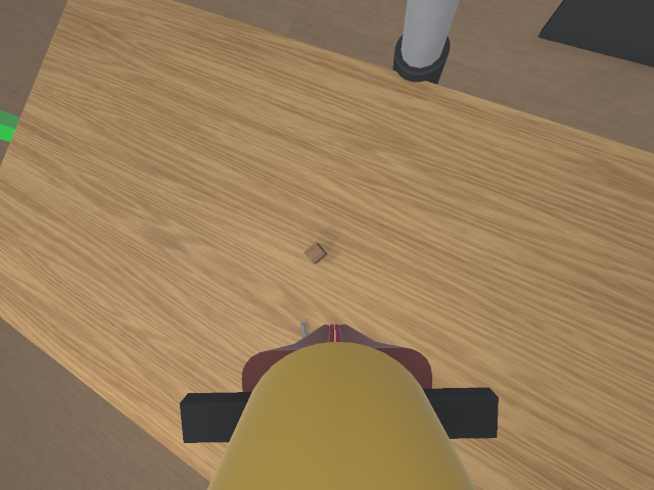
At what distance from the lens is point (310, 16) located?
1303mm

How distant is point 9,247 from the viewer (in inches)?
24.13

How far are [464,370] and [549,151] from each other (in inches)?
14.79

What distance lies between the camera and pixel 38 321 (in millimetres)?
585

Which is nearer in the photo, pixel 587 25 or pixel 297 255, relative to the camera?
pixel 297 255

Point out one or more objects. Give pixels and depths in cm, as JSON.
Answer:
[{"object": "block", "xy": [315, 253], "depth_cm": 43.2}]

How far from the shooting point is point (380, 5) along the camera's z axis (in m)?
1.232

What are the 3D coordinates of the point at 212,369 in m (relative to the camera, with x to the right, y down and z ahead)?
(-0.229, 0.247, 0.491)

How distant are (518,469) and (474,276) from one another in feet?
0.991

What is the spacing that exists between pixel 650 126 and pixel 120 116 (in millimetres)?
1836

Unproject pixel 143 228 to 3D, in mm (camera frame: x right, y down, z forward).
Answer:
(-399, -37, 537)

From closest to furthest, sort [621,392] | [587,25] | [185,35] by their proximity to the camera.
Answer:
1. [621,392]
2. [185,35]
3. [587,25]

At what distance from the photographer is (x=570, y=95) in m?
1.054

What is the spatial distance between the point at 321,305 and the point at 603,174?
0.491 meters

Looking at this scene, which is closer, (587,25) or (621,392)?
(621,392)

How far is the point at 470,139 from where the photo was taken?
16.37 inches

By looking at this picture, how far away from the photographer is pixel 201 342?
0.498m

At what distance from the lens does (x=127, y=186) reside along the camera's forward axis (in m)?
0.551
